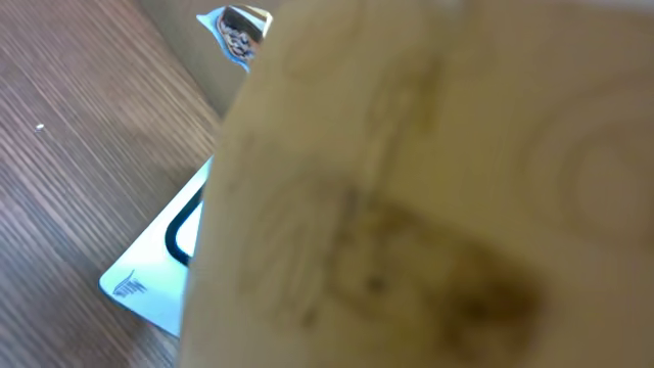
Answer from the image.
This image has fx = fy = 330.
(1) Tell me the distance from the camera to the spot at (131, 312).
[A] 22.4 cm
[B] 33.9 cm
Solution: A
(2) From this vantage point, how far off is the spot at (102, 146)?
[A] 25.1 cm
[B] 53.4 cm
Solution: A
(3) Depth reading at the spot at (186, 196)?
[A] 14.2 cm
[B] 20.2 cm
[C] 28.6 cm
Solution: B
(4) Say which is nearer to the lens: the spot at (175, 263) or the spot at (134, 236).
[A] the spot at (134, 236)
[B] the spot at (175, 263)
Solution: B
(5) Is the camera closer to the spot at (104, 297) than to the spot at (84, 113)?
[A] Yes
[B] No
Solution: A
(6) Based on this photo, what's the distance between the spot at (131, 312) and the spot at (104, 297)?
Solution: 1.9 cm
